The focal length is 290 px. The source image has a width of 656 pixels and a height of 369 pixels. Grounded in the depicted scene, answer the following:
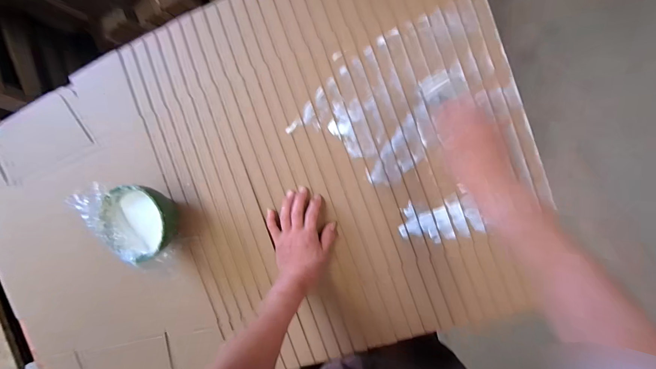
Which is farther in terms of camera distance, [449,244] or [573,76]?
[573,76]

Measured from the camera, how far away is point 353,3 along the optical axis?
0.484 metres

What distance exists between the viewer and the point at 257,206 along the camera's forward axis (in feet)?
1.727

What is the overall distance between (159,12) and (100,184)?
75.4 cm

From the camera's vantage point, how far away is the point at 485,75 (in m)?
0.476

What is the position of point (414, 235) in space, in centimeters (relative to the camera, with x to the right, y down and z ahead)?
(15.2, 8.9, 50.3)

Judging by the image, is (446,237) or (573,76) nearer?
(446,237)

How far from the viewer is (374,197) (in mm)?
506

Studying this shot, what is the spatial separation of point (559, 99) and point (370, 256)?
1.169 meters

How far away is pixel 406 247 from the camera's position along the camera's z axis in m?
0.506

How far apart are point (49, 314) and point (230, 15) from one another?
85.9cm

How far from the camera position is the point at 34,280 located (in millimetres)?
721

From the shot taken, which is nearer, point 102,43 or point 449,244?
point 449,244

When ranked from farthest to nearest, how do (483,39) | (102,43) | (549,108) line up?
(549,108) → (102,43) → (483,39)

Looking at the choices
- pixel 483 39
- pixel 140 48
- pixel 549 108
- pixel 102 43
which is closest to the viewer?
pixel 483 39

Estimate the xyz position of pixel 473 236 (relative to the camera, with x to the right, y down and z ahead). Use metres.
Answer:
(0.249, 0.089, 0.492)

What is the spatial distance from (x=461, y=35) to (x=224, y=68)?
0.410 m

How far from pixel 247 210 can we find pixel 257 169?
78 mm

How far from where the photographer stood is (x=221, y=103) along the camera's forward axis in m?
0.524

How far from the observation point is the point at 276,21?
504mm

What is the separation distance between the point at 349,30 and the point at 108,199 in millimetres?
505

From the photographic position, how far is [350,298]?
52.5cm

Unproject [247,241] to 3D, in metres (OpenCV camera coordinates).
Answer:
(-0.149, 0.106, 0.535)
